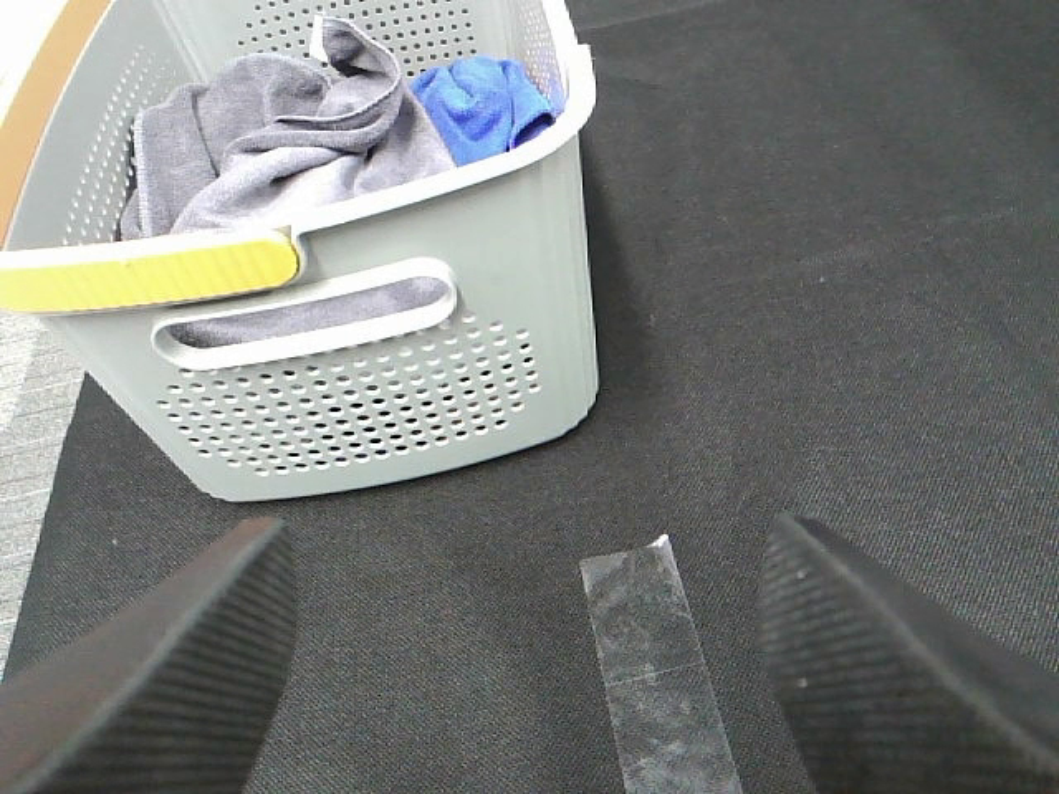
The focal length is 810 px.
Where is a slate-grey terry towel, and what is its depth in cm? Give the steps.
Location: (277, 139)
Opposite edges: (138, 175), (408, 86)
Size in the image = sqrt((408 - 138)**2 + (175 - 86)**2) = 284 px
Physical size ~ 16.2 cm
Depth = focal length * physical size / size in the image = 810 * 16.2 / 284 = 46.2 cm
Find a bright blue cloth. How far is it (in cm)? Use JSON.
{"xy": [483, 103], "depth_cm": 50.7}
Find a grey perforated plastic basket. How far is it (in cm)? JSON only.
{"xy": [325, 414], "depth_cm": 38.0}
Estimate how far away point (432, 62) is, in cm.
62.6
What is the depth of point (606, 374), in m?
0.47
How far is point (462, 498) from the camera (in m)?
0.43
